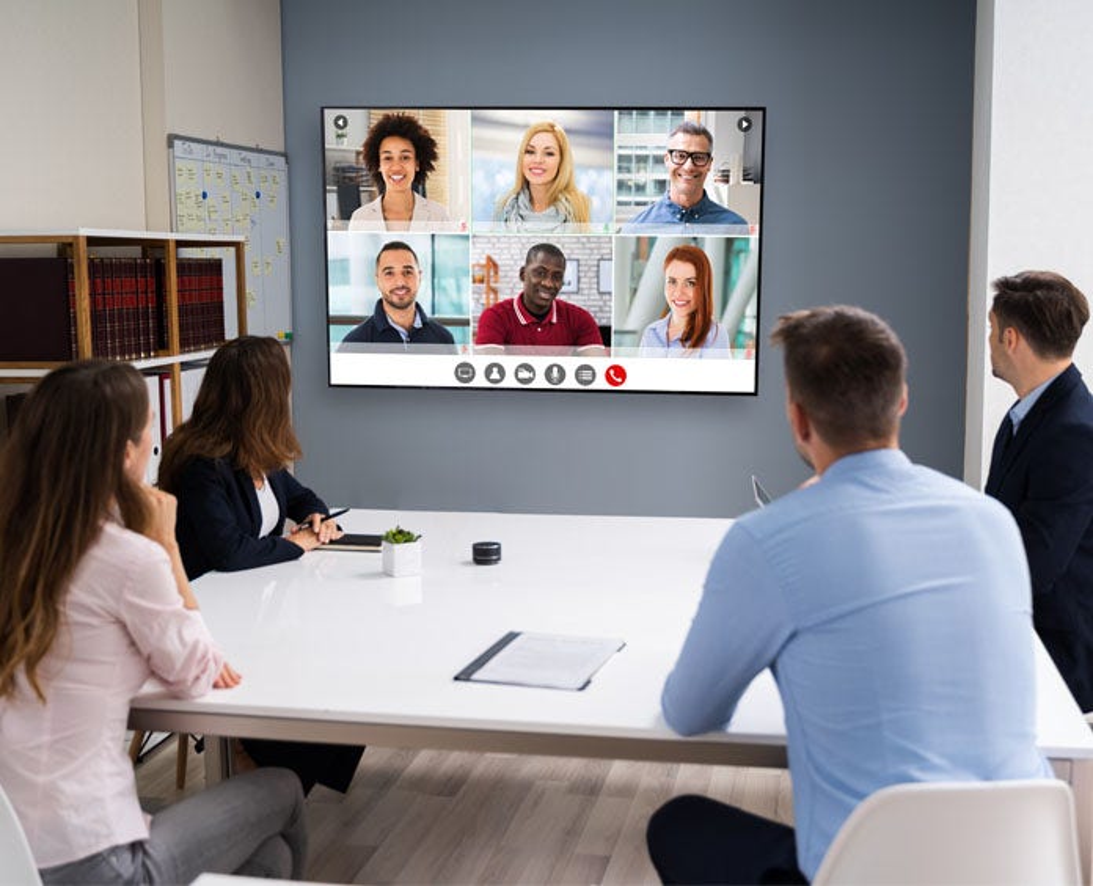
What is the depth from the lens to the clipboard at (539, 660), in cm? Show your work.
Edges: (454, 679), (624, 642)
True size parallel to the image plane: about 33.4 cm
Size in the image = sqrt((624 - 454)^2 + (679 - 642)^2) = 174 px
Focal length: about 1300 px
Depth = focal length * true size / size in the image = 1300 * 33.4 / 174 = 249.5 cm
